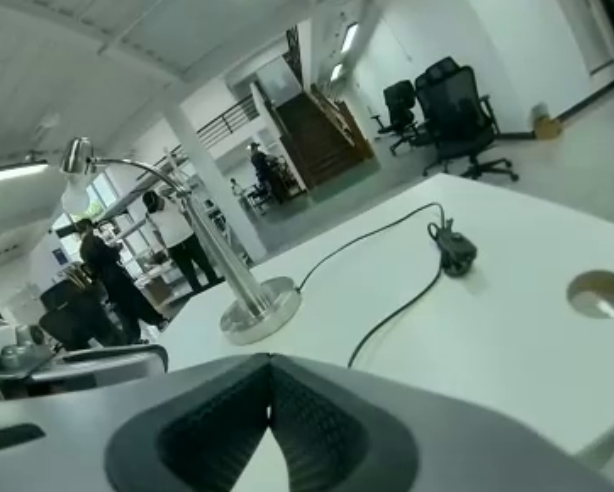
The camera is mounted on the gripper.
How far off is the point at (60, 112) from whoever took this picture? Around 1.83 m.
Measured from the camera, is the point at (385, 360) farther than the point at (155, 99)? No
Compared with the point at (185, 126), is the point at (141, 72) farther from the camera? No
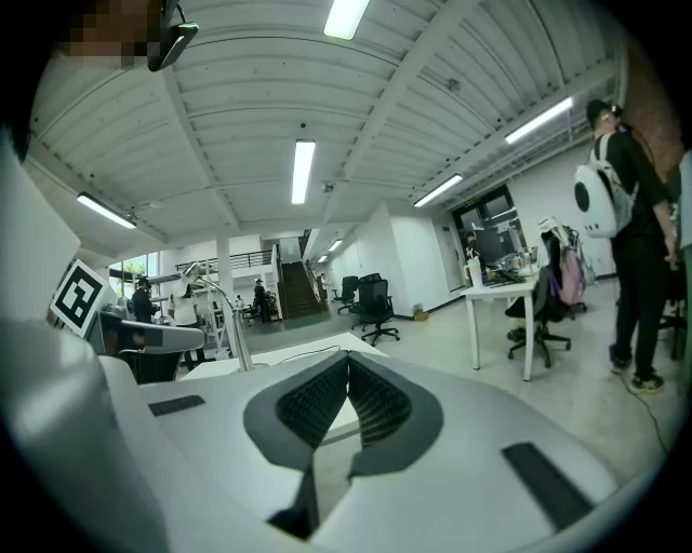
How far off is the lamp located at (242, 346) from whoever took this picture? Around 0.46 m.
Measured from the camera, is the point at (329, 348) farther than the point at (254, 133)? No
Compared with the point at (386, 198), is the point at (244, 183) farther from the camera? No
